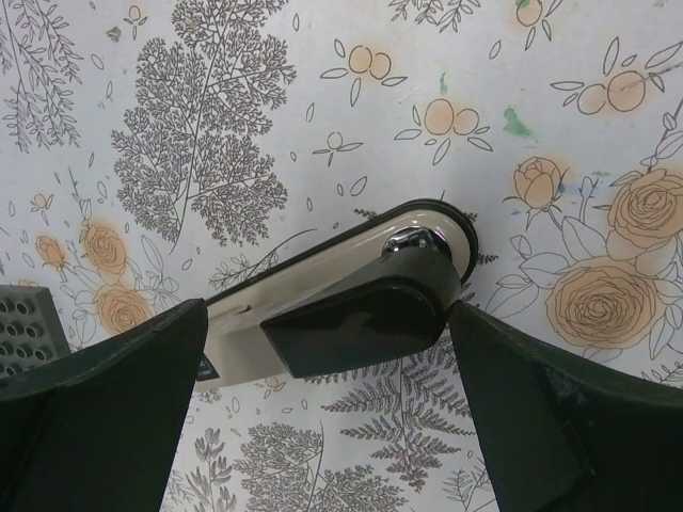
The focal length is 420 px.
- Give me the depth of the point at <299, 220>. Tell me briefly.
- 18.7 centimeters, roughly.
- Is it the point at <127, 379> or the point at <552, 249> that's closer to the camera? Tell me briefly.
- The point at <127, 379>.
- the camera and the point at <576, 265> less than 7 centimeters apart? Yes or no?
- No.
